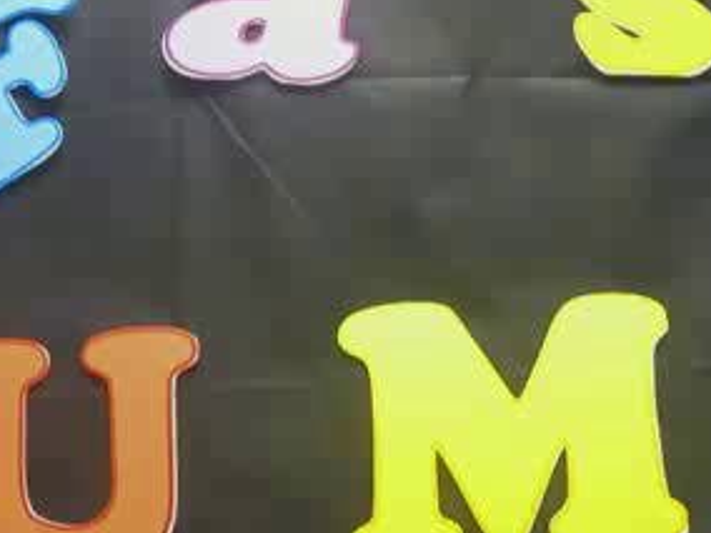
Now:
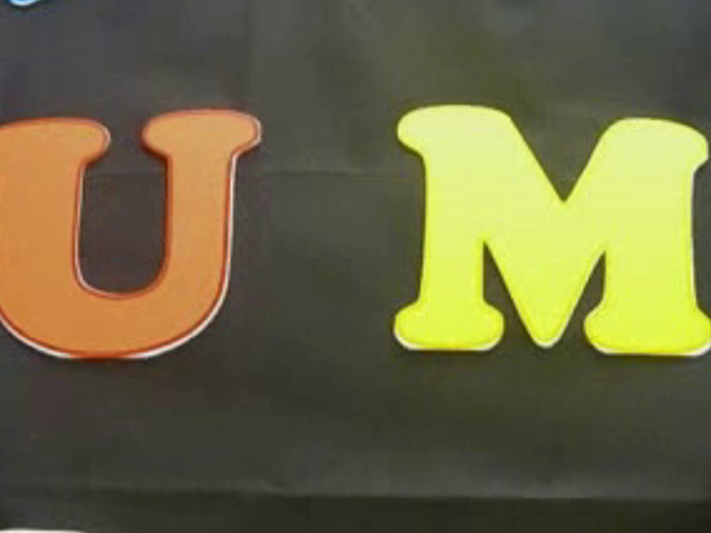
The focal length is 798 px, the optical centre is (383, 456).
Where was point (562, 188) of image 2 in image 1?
[514, 384]
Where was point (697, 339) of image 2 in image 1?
[671, 528]
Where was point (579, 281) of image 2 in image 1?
[540, 482]
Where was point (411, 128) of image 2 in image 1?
[352, 333]
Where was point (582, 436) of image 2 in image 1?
out of view
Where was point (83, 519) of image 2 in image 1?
out of view
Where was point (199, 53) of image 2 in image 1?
[132, 260]
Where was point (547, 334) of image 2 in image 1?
out of view
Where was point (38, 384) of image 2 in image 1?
out of view
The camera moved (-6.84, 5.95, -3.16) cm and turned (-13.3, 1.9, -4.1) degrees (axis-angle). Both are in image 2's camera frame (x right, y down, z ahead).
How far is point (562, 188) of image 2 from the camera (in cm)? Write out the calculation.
Match in image 1: (514, 384)
Lens distortion: too large to triangulate
Depth ≈ 76.0 cm
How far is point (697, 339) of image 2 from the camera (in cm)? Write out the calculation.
Match in image 1: (671, 528)
Lens distortion: too large to triangulate
Depth ≈ 77.2 cm
